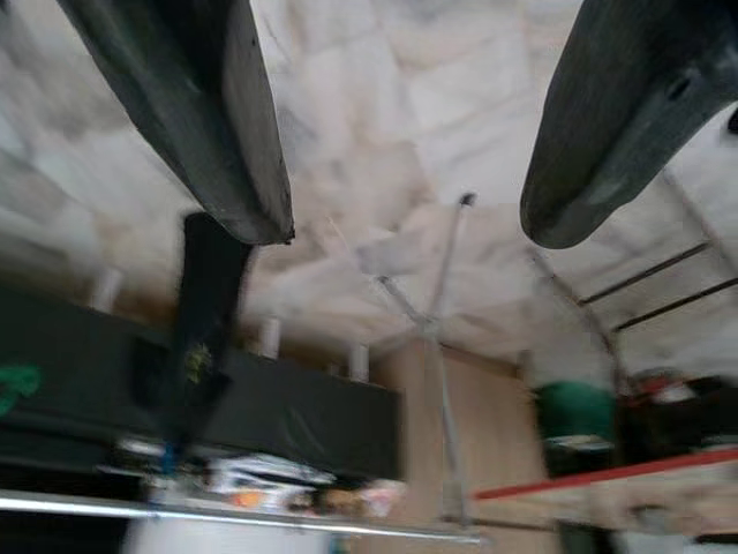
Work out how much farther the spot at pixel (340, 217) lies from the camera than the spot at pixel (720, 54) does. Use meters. 1.227
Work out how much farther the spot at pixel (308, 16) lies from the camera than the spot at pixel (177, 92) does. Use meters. 0.769
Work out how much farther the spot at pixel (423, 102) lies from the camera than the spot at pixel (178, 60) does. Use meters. 0.908
